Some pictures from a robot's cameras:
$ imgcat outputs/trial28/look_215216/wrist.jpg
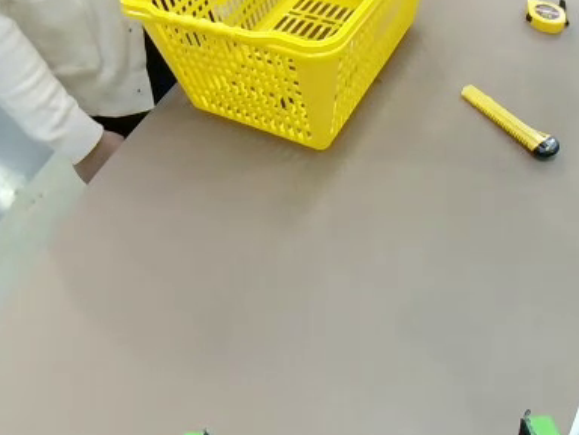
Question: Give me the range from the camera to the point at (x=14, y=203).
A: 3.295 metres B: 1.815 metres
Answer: B

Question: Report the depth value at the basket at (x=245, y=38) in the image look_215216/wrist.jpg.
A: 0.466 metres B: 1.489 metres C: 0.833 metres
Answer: A

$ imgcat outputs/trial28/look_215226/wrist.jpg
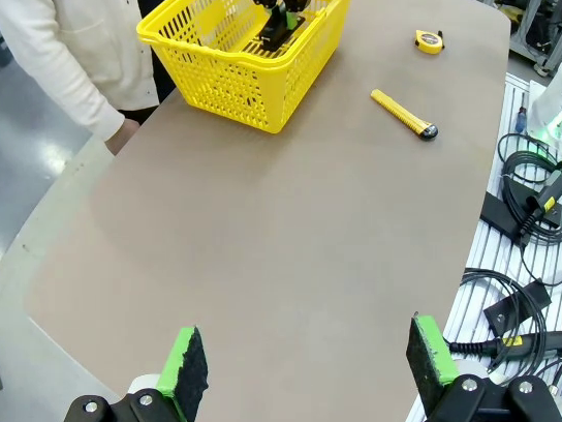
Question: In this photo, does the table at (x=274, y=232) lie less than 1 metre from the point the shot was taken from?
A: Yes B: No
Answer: A

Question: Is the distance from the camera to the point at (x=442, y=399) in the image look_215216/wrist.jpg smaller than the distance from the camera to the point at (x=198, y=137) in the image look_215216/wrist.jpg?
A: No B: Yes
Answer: B

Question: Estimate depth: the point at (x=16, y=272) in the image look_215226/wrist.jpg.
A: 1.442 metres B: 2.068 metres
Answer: A

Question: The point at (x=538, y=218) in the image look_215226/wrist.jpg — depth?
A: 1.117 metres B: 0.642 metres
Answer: B

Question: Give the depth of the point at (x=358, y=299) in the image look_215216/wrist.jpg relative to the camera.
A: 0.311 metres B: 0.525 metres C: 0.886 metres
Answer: B

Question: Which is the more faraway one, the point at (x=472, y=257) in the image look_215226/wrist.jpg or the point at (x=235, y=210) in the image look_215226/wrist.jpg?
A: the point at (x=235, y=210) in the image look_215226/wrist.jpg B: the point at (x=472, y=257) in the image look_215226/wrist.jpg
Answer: B

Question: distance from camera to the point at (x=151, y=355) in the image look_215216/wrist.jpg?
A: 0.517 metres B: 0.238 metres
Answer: A

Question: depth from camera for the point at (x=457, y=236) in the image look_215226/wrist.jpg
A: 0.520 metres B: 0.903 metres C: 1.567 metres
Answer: A

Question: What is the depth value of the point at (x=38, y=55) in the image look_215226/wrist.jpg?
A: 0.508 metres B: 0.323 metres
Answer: A

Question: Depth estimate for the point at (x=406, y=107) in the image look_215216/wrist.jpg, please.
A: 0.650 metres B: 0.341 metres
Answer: A

